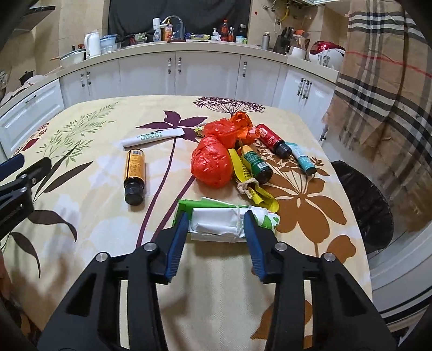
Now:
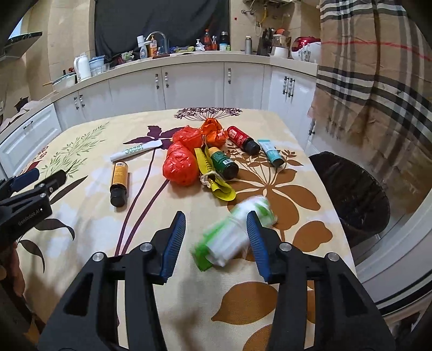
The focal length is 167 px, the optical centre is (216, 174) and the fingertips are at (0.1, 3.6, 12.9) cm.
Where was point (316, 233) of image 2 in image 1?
[343, 248]
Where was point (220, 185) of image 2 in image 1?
[262, 195]
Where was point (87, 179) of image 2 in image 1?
[92, 166]
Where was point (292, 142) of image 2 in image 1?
[318, 149]
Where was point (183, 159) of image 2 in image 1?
[218, 157]
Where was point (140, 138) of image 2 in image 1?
[156, 123]
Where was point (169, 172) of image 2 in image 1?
[200, 170]
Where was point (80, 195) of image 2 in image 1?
[83, 185]
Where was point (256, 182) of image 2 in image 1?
[289, 189]
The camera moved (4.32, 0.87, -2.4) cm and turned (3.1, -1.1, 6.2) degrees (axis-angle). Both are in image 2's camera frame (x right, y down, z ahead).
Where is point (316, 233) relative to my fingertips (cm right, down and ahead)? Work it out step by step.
In image 1: (343, 248)
Lens distortion: too large to triangulate
Depth by eye ≈ 14.6 cm
Right of the camera ≈ 10.6 cm
Down from the camera ≈ 6.4 cm
Offset = (right, down, depth) - fingertips = (10.6, 6.4, 14.6) - (0.1, 3.6, 12.9) = (10.5, 2.8, 1.7) cm
If I closed now, would that point be between the fingertips? no
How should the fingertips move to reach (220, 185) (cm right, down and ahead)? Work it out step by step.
In image 1: (262, 195)
Lens distortion: small
With the camera's turn undone = (262, 195) rotated by (-3.1, 1.1, -6.2) degrees = (268, 199)
Shift in x = 268 - 220 = 48 px
Pixels from centre = 268 - 216 = 52 px
Depth = (focal length · move right - pixels from centre · move ahead) / shift = (167 · 4.32 - 52 · (-2.4)) / 48 = (721.44 - (-124.8)) / 48 = 846.24 / 48 = 17.6 cm
Right of the camera = (x - centre x) · depth / focal length = (220 - 216) · 17.6 / 167 = 0.4 cm
Down from the camera = (y - centre y) · depth / focal length = (185 - 174) · 17.6 / 167 = 1.2 cm
Offset = (right, down, depth) - fingertips = (0.4, 1.2, 17.6) - (0.1, 3.6, 12.9) = (0.3, -2.4, 4.7) cm
If I closed now, would that point be between the fingertips? no
